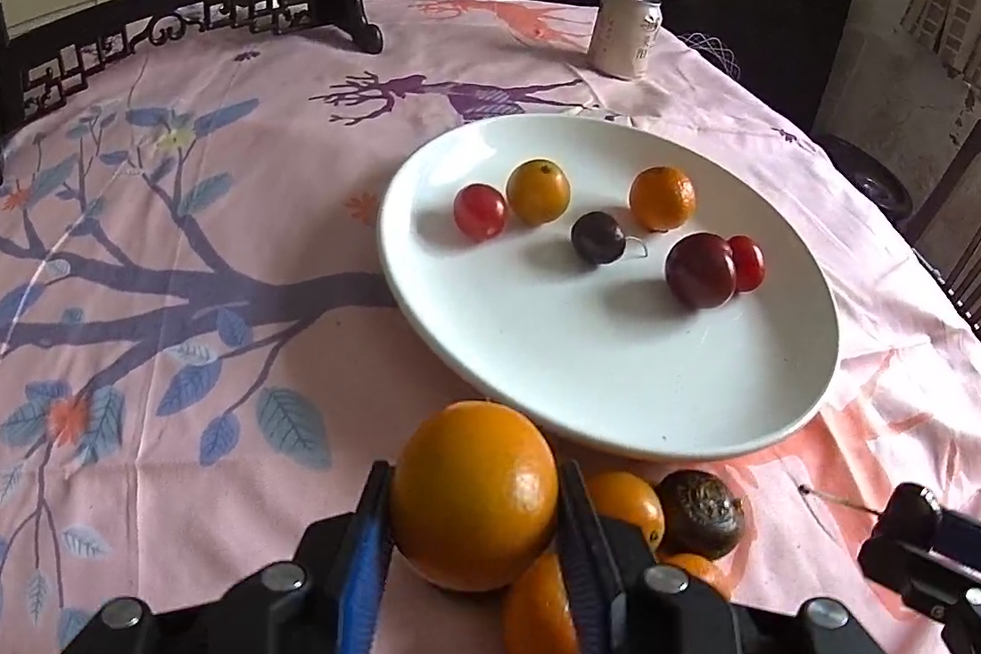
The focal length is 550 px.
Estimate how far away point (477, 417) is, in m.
0.110
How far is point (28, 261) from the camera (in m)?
0.255
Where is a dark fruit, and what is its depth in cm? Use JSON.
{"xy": [702, 261], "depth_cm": 25.8}
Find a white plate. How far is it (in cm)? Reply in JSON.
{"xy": [597, 354], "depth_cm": 25.2}
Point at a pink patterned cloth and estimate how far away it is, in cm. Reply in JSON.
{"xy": [97, 378], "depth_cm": 21.3}
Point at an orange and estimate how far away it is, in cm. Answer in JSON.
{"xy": [474, 479], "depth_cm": 10.0}
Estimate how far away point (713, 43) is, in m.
1.132
